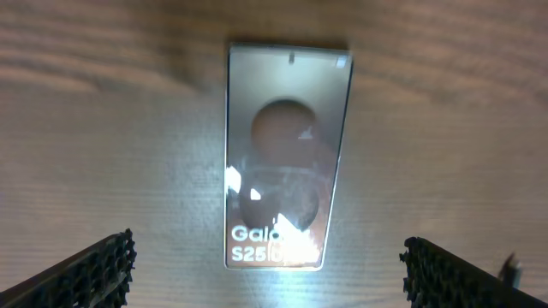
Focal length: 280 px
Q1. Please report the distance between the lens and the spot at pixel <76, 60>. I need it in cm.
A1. Around 16.1 centimeters

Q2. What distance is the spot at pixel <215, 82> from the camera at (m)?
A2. Around 0.174 meters

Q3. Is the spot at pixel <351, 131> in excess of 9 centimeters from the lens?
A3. Yes

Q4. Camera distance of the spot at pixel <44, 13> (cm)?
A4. Around 15.2 centimeters

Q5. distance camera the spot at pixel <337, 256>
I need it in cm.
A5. Around 23.1 centimeters

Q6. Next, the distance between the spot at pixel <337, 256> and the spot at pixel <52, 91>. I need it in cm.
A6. Around 23.2 centimeters

